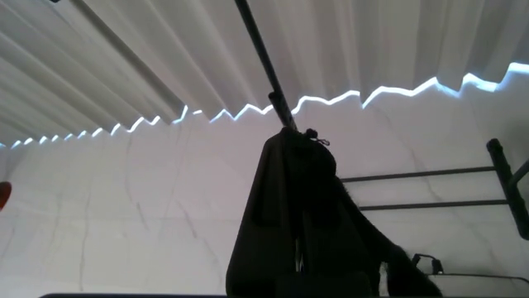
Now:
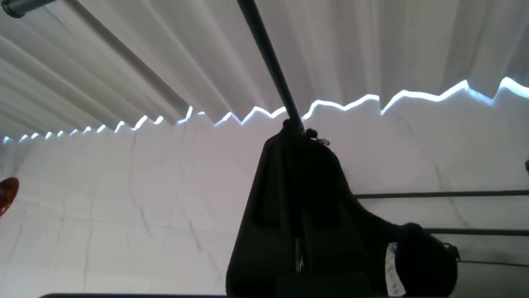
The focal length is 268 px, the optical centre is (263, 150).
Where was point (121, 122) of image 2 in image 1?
[118, 124]
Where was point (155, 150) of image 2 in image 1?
[151, 149]
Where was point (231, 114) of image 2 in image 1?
[224, 112]
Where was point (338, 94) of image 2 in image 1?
[323, 90]
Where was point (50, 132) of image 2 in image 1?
[44, 137]
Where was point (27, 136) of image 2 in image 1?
[20, 142]
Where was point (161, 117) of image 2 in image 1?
[158, 118]
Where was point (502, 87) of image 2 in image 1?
[465, 82]
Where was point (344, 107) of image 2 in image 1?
[328, 101]
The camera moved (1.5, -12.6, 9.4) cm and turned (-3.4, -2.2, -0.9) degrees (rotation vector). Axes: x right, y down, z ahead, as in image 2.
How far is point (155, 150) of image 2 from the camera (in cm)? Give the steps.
Match in image 1: (151, 149)
Lens distortion: small
Corrected for the turn = (151, 149) rotated by (3.4, 2.2, 0.9) degrees = (163, 132)
Disparity in y = 132 - 150 = -18 px
Pixels from centre = 132 - 150 = -18 px
Depth = (focal length · move down - pixels from centre · move ahead) / disparity = (268 · (-12.6) - (-18) · 9.4) / (-18) = (-3376.8 - (-169.2)) / (-18) = -3207.6 / (-18) = 178.2 cm
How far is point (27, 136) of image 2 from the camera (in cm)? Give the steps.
Match in image 1: (20, 142)
Lens distortion: small
Corrected for the turn = (20, 142) rotated by (3.4, 2.2, 0.9) degrees = (38, 123)
Disparity in y = 123 - 136 = -13 px
Pixels from centre = 123 - 150 = -27 px
Depth = (focal length · move down - pixels from centre · move ahead) / disparity = (268 · (-12.6) - (-27) · 9.4) / (-13) = (-3376.8 - (-253.8)) / (-13) = -3123 / (-13) = 240.2 cm
